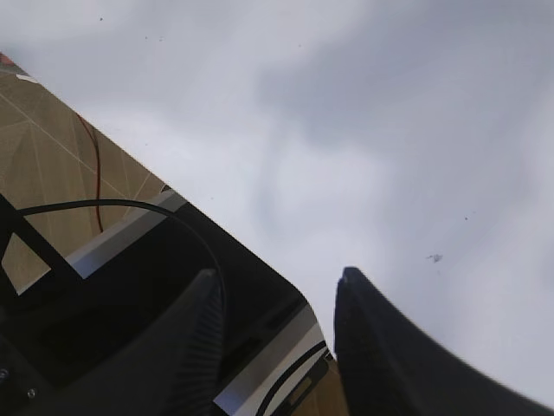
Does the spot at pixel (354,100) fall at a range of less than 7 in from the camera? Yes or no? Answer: No.
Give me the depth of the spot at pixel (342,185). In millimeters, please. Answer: 274 mm.
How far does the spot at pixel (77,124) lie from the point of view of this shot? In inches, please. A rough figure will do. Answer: 52 in.
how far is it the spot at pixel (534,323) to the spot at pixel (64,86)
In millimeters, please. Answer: 357 mm.
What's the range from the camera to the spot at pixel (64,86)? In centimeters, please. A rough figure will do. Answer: 33 cm.
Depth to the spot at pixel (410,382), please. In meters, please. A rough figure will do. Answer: 0.07 m.
